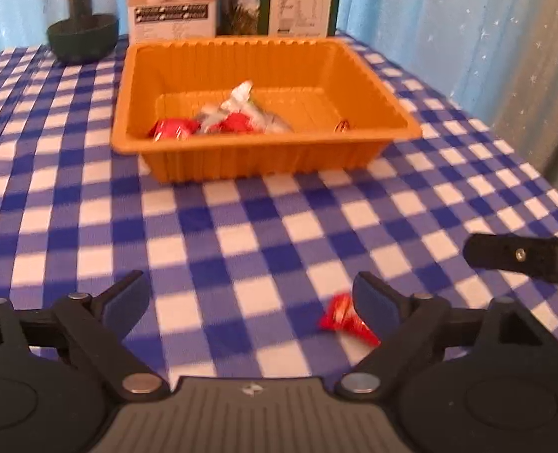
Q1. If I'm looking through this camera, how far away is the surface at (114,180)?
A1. About 12.5 inches.

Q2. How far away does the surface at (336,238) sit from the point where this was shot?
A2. About 11.9 inches.

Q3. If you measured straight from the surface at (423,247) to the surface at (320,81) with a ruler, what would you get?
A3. About 10.5 inches.

